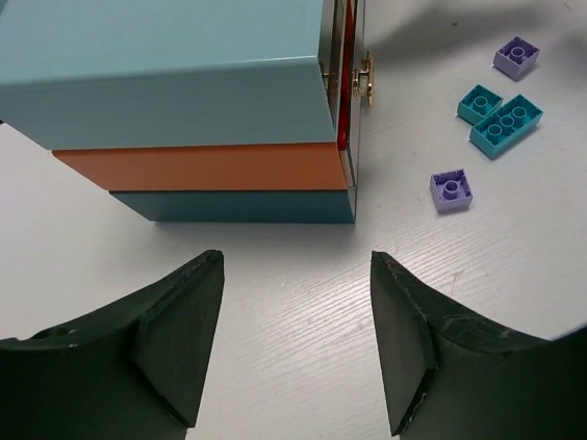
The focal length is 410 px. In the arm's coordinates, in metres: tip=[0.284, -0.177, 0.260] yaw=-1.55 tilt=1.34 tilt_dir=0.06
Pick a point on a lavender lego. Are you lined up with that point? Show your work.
Lavender lego: pixel (517, 56)
Going straight down, the gripper lands at: (347, 350)
Error right in the image ≈ 0.195 m
Error up in the image ≈ 0.292 m
Image right, in the arm's axes = (cos(yaw), sin(yaw)) = (cos(-1.55), sin(-1.55)) = (0.021, -1.000)
Image up, in the arm's axes = (-sin(yaw), cos(yaw)) = (1.000, 0.021)
Move = error right × image right + error up × image up = 0.195 × (0.021, -1.000) + 0.292 × (1.000, 0.021) = (0.296, -0.189) m
Goal = tip + move = (0.284, -0.177) + (0.296, -0.189) = (0.580, -0.366) m
Distance to move = √(0.296² + (-0.189)²) = 0.351 m
Lined up (within 0.02 m)? 0.351 ≥ 0.02, so no
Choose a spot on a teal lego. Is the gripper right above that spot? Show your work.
Teal lego: pixel (515, 121)
Going straight down, the gripper lands at: (347, 350)
Error right in the image ≈ 0.179 m
Error up in the image ≈ 0.214 m
Image right, in the arm's axes = (cos(yaw), sin(yaw)) = (cos(-1.55), sin(-1.55)) = (0.021, -1.000)
Image up, in the arm's axes = (-sin(yaw), cos(yaw)) = (1.000, 0.021)
Move = error right × image right + error up × image up = 0.179 × (0.021, -1.000) + 0.214 × (1.000, 0.021) = (0.218, -0.175) m
Goal = tip + move = (0.284, -0.177) + (0.218, -0.175) = (0.502, -0.352) m
Distance to move = √(0.218² + (-0.175)²) = 0.280 m
Lined up (within 0.02 m)? 0.280 ≥ 0.02, so no
